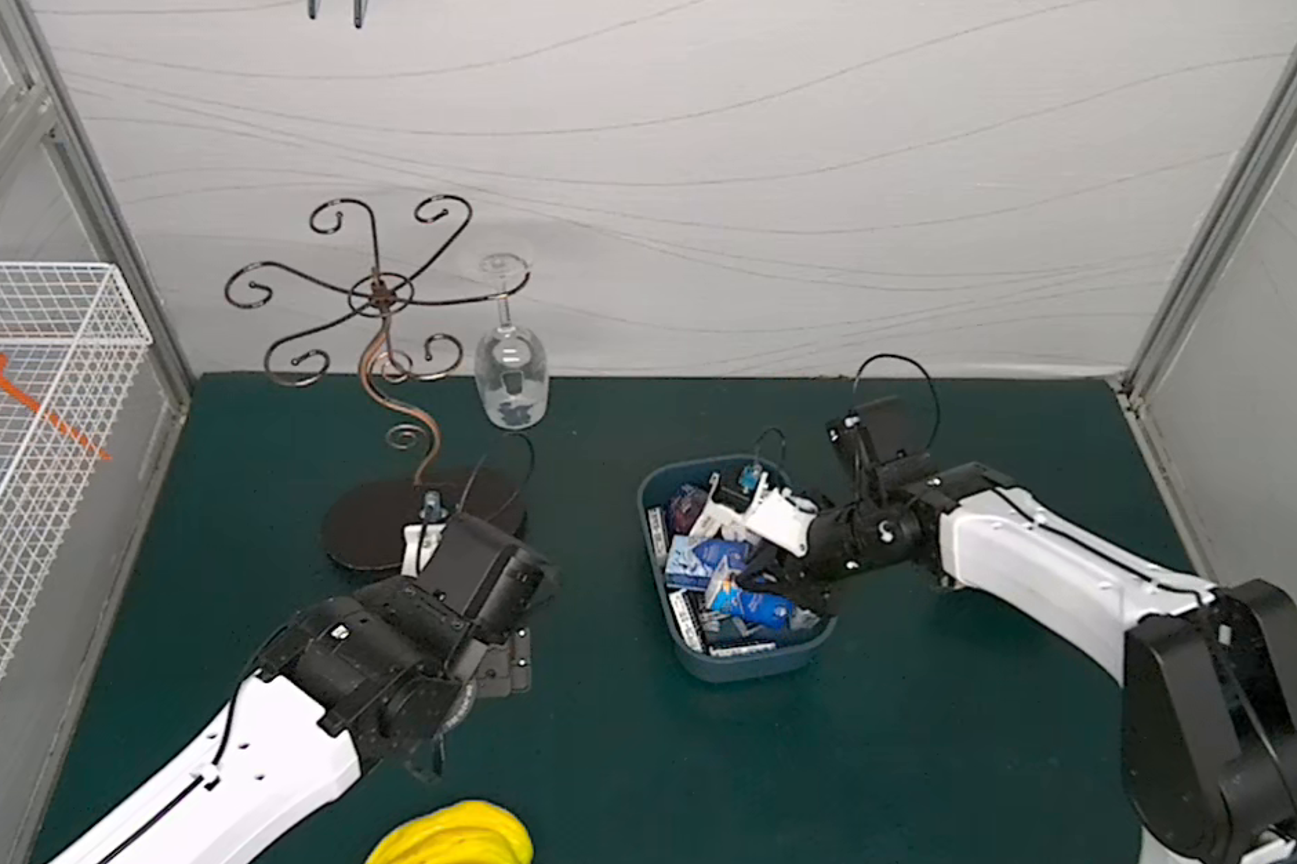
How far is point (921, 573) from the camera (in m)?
0.714
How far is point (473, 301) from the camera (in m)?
0.846
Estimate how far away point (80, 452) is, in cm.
72.5
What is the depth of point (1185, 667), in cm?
51.2
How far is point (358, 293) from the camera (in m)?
0.868
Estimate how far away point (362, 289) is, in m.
0.867
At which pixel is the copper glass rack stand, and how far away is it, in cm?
(388, 297), 86.7 cm
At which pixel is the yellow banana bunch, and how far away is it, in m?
(468, 841), 0.822 m
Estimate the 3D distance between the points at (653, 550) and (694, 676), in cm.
13.3
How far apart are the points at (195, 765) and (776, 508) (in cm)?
50.2
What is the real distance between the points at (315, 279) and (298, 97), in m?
0.229
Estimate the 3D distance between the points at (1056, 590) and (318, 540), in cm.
75.7
